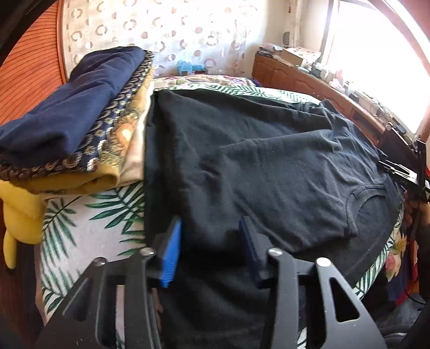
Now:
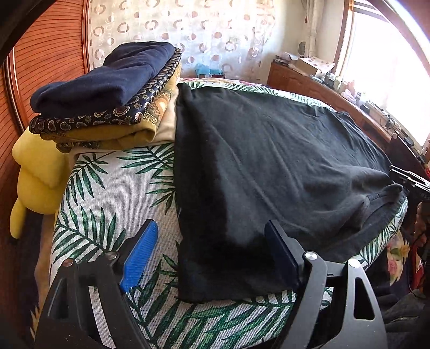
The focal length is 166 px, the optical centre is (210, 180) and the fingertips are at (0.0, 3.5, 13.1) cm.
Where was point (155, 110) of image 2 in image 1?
[116, 145]
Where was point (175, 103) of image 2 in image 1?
[145, 122]
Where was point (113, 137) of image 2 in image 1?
[74, 185]
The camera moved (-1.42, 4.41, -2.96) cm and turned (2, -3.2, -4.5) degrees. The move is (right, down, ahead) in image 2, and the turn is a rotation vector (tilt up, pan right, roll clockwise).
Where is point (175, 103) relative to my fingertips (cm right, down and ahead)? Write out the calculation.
Match in image 1: (145, 122)
Lens distortion: too large to triangulate
Estimated depth ≈ 22.5 cm
Right of the camera ≈ -5.3 cm
Down from the camera ≈ -11.5 cm
Offset = (right, down, depth) − fingertips = (-5.3, -11.5, 22.5) − (0.0, 3.5, 13.1) = (-5.3, -15.0, 9.4) cm
Is that point where the fingertips would close? no
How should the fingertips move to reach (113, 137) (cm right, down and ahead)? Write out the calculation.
Match in image 1: (74, 185)
Lens distortion: too large to triangulate
Estimated depth ≈ 14.6 cm
Right of the camera ≈ -10.0 cm
Down from the camera ≈ -4.5 cm
Offset = (right, down, depth) − fingertips = (-10.0, -4.5, 14.6) − (0.0, 3.5, 13.1) = (-10.0, -8.0, 1.5) cm
Is that point where the fingertips would close? no
